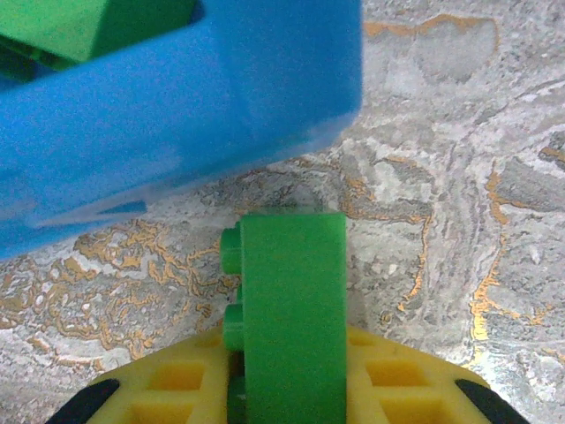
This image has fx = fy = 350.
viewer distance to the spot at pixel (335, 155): 9 cm.
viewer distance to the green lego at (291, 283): 6 cm.
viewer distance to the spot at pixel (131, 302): 10 cm.
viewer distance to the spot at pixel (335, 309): 6 cm.
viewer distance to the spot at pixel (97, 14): 6 cm.
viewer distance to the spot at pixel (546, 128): 9 cm.
